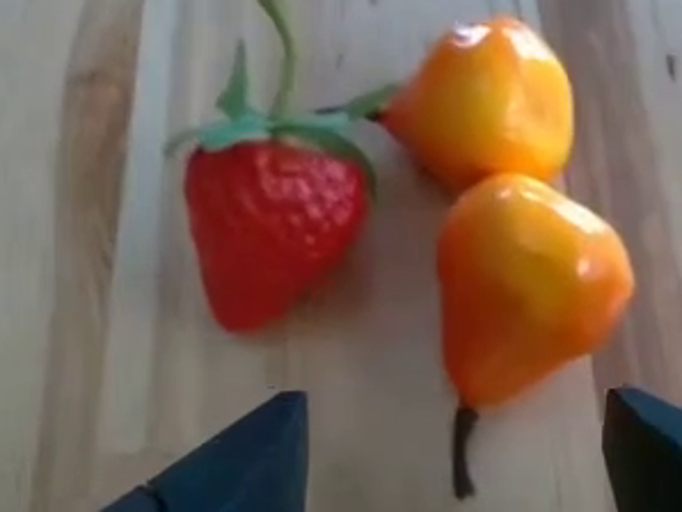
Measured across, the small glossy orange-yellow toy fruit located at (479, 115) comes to 3.0cm.
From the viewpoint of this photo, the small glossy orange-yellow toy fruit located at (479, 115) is 12.3cm away.
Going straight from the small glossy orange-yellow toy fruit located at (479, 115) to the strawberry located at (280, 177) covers 3.5cm.
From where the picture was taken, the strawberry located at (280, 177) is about 11.5cm away.
